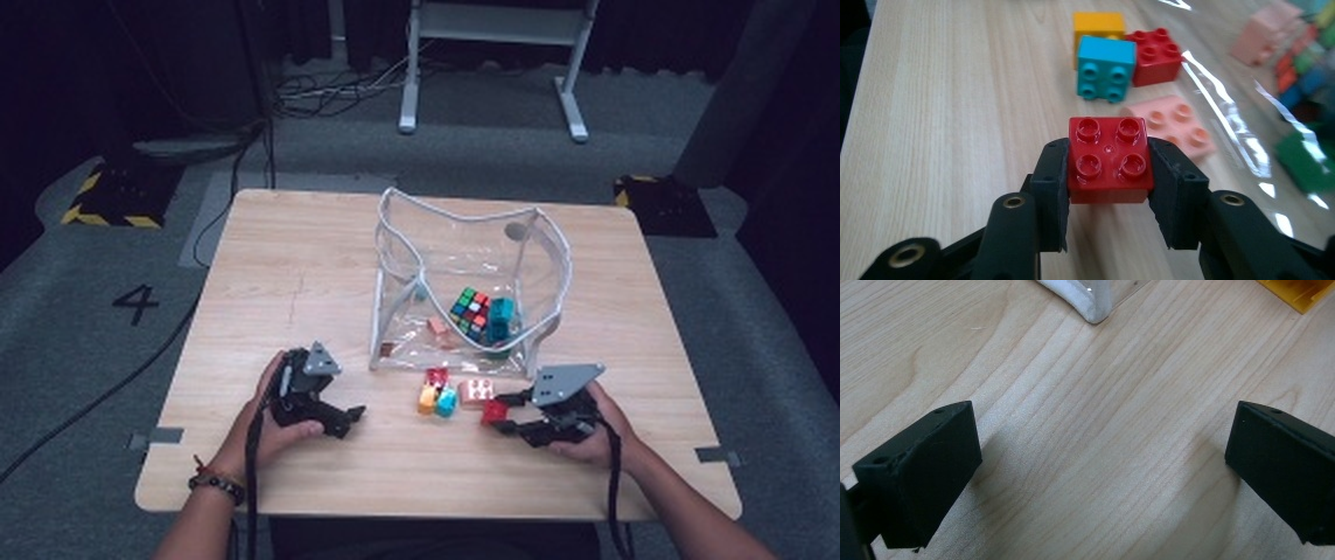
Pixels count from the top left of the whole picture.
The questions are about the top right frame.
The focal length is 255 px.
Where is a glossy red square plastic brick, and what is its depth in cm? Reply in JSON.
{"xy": [1109, 160], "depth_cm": 9.2}
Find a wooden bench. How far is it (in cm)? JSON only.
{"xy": [944, 117], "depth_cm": 15.0}
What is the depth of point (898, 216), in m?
0.12
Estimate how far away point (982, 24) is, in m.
0.20
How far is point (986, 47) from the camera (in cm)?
18.4
